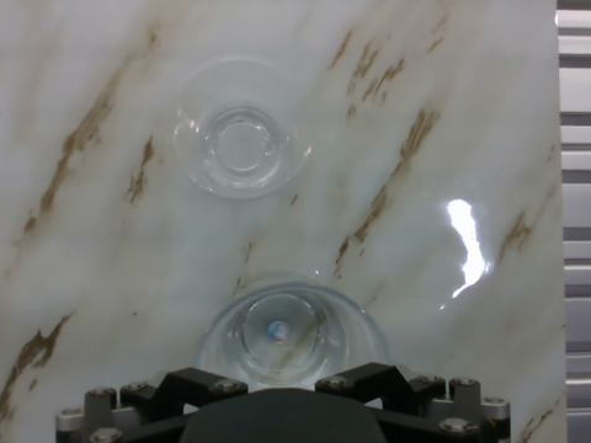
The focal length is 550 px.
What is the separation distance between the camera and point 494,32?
37.4 centimetres

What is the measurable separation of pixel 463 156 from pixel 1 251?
307mm

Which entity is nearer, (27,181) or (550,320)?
(27,181)

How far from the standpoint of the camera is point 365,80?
0.369 meters

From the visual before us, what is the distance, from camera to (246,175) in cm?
36.4

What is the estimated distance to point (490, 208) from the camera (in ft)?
1.237

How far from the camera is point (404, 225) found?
373mm

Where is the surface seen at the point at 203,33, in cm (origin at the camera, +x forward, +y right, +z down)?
(36.1, -6.0, -12.2)

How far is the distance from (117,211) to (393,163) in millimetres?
184

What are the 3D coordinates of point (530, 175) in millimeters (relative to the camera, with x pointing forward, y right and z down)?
(379, 158, -31)

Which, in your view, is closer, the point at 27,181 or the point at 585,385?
the point at 27,181

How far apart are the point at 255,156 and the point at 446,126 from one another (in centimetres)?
12.9

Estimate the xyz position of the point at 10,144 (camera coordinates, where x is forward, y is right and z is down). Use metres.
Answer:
(0.354, -0.182, -0.049)

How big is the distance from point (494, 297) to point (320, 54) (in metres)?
0.200

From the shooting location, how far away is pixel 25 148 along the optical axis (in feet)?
1.165

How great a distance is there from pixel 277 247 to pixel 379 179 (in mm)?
82

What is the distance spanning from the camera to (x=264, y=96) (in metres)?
0.364

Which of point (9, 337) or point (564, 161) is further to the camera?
point (564, 161)

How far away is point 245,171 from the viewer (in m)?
0.364

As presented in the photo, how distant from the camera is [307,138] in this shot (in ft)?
1.204

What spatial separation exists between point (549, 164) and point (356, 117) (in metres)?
0.135
